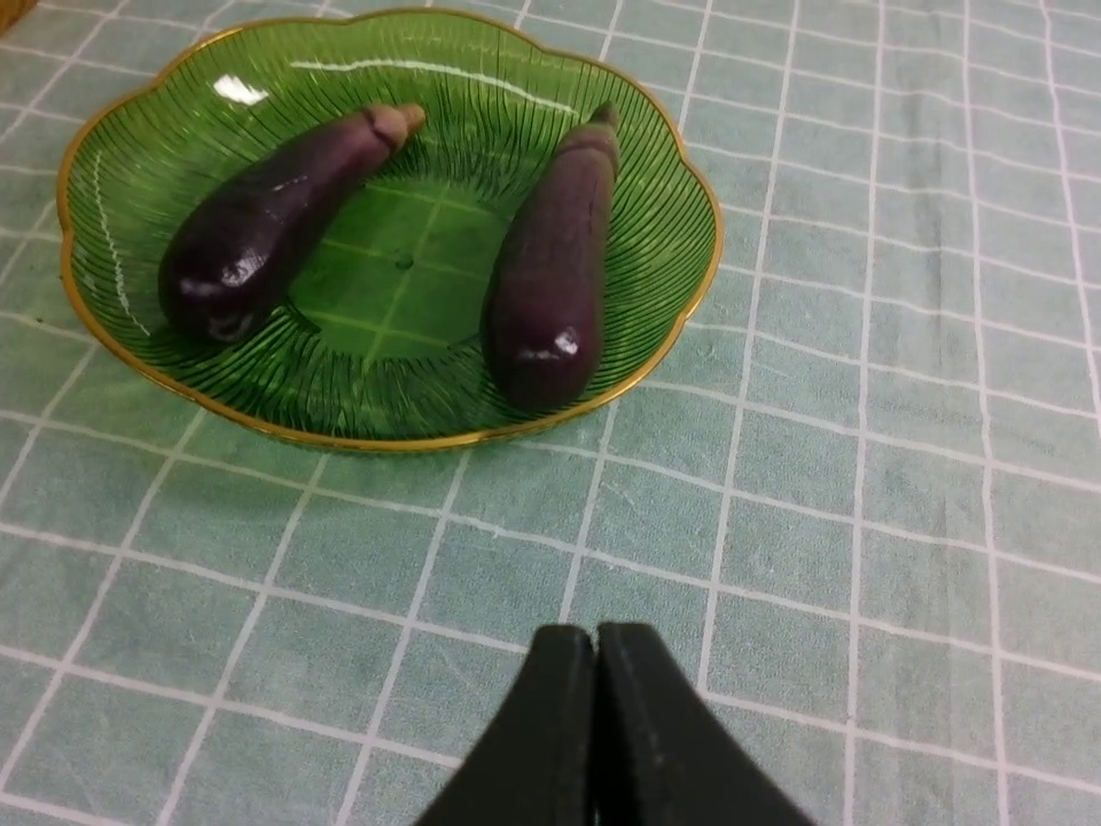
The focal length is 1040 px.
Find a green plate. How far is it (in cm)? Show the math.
Position in the image: (358, 374)
Edge pixels: (63, 251), (720, 210)
Span in the image = sqrt((720 - 63)^2 + (251 - 210)^2) = 658 px
True span ≈ 24.7 cm
Distance from the camera = focal length * true span / span in the image = 1040 * 24.7 / 658 = 39.0 cm
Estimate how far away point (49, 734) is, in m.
0.301
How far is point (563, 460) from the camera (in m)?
0.377
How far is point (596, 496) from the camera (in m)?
0.369
